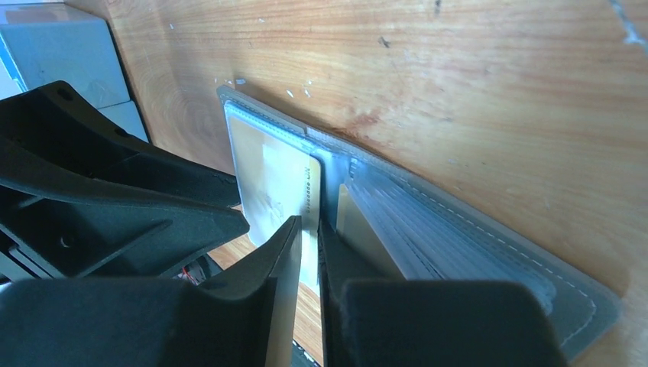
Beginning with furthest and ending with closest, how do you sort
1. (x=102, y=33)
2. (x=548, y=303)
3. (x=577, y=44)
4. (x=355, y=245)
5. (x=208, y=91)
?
(x=102, y=33), (x=208, y=91), (x=355, y=245), (x=548, y=303), (x=577, y=44)

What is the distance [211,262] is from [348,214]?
0.305m

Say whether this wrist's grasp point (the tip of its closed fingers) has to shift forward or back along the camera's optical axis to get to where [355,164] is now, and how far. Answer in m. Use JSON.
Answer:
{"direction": "back", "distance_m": 0.034}

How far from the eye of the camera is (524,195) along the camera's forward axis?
3.15 inches

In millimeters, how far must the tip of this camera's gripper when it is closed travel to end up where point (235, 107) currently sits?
63

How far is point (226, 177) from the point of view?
0.623ft

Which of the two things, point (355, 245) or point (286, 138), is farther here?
point (286, 138)

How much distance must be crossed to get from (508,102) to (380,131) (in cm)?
4.0

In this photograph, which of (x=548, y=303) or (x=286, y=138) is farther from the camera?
(x=286, y=138)

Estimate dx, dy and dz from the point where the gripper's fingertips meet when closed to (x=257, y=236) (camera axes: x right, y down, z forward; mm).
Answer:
(-31, 13, 43)

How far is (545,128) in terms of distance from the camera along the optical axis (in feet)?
0.232

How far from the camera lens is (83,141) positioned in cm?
17.4

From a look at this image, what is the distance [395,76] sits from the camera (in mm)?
93

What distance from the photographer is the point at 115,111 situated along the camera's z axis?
12.04 inches

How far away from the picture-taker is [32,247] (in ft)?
0.453

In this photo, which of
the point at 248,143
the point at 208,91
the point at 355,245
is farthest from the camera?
the point at 208,91

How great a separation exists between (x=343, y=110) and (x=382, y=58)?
2.5cm

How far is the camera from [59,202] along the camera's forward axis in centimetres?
14.4

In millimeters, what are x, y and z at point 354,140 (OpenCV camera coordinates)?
(12, -15, 117)

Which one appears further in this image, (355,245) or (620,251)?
(355,245)

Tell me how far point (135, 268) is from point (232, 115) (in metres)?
0.094

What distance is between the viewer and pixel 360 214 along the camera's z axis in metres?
0.106

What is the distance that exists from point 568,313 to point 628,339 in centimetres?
1.2

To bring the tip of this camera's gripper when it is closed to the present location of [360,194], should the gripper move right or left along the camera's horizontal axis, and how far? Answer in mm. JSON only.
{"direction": "right", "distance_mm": 19}

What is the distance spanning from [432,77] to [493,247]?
4.8cm

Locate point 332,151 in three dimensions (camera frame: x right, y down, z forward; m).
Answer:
(0.004, -0.011, 0.119)

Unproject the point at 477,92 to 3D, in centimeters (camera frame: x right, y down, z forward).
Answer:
(3.8, -2.1, 7.8)
